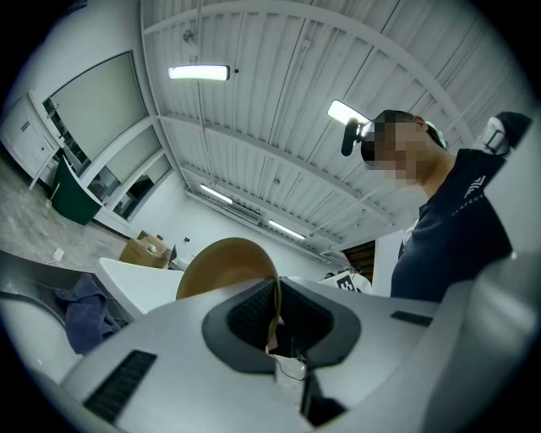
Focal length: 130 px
> Could you estimate how far the spot at (x=289, y=258) is from the camera?
1. 0.84 m
2. 1.49 m
3. 4.70 m
4. 2.65 m
3
> Let me know the depth of the spot at (x=247, y=223).
1. 4.63 m
2. 2.35 m
3. 3.30 m
1
> How far is the spot at (x=328, y=259) from me, looking through this camera?
1. 1.41 m
2. 4.60 m
3. 2.54 m
2
> Which of these two is further from the camera: the spot at (x=371, y=185), the spot at (x=157, y=199)?
1. the spot at (x=371, y=185)
2. the spot at (x=157, y=199)
2
> Tell me the distance from the viewpoint to the spot at (x=343, y=234).
1. 3.45 m
2. 1.01 m
3. 1.87 m
1
